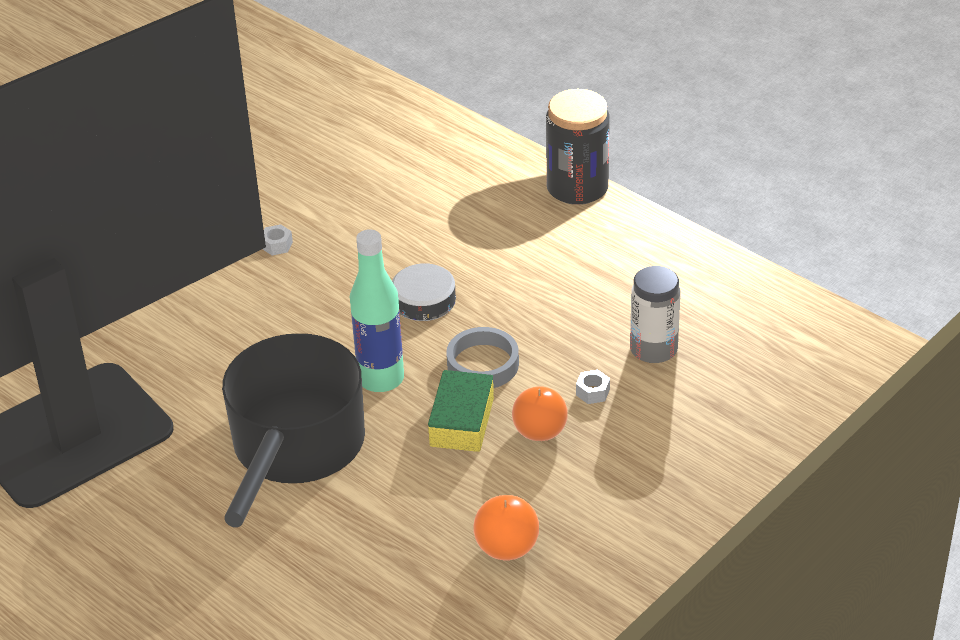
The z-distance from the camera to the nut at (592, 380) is 254 cm.
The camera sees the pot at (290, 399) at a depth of 254 cm.
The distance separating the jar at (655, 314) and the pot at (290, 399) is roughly 47 cm.
